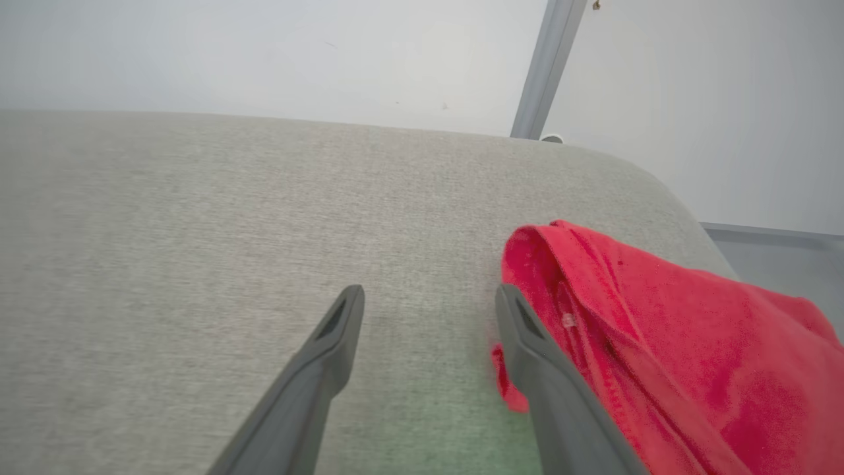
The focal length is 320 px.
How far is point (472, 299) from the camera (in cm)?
17.1
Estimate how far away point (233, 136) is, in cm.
25.9
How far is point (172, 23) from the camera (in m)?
0.38
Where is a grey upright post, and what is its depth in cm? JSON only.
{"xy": [546, 66], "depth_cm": 43.3}
